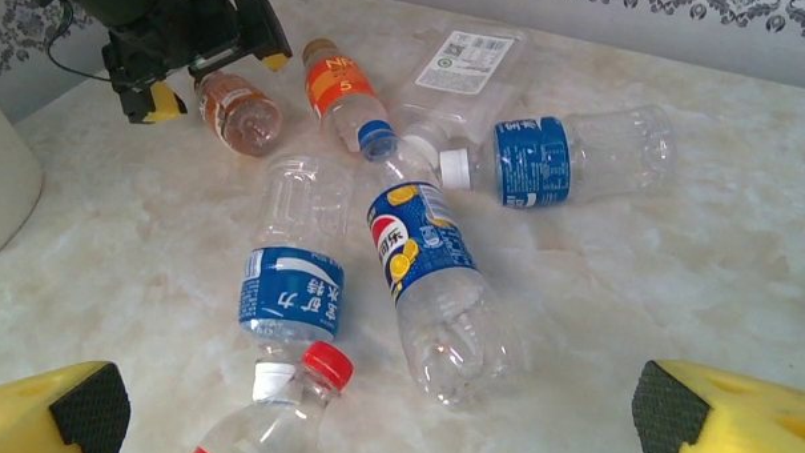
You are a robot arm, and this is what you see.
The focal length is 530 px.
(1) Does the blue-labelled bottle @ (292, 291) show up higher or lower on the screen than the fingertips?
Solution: In the photo, the blue-labelled bottle @ (292, 291) appears higher than the fingertips.
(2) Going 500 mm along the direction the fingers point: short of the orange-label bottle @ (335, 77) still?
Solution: No.
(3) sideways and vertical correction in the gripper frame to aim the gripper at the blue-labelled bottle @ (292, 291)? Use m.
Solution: Shift 0.053 m left and 0.121 m down.
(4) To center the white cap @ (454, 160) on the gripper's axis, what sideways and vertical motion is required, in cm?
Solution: The in-plane displacement from the gripper axis to the white cap @ (454, 160) amounts to 5.6 cm right and 7.6 cm down.
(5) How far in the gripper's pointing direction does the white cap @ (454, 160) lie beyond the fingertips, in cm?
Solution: It's 28.7 cm.
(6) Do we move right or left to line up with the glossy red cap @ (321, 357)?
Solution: I'd say left.
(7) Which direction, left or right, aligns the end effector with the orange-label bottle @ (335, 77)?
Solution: Hmm, left.
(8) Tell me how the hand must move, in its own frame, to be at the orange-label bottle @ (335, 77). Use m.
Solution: Shift 0.037 m left, 0.039 m down and 0.387 m forward.
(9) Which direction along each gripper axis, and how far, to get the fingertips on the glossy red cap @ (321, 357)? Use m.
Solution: The hand-frame displacement from the fingertips to the glossy red cap @ (321, 357) is 0.033 m left, 0.142 m down and 0.157 m forward.
